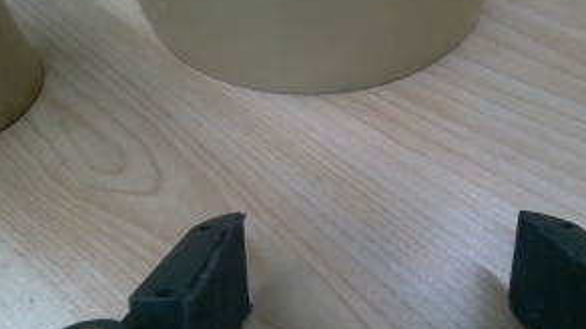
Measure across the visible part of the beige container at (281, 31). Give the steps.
Actual size ≈ 10.5 cm
Edge pixels: (155, 31), (468, 31)
Apparent size = 468 - 155 = 313 px
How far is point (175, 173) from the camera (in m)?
0.125
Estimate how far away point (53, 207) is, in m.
0.119
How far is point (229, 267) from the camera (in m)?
0.077
